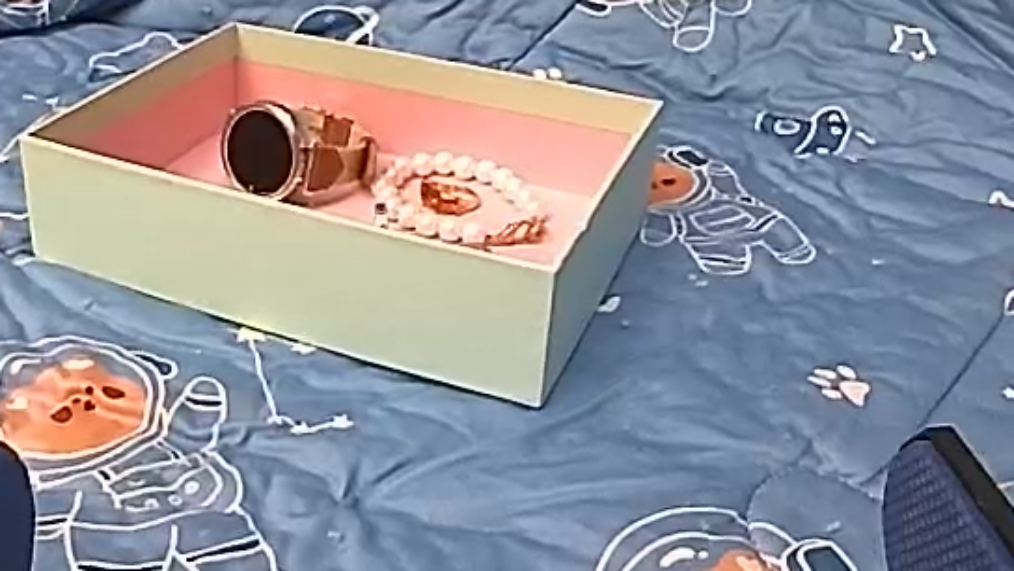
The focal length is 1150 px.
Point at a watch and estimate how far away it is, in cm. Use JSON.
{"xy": [293, 155], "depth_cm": 44.3}
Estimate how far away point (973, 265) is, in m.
0.427
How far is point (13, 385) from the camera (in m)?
0.326
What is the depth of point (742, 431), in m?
0.338
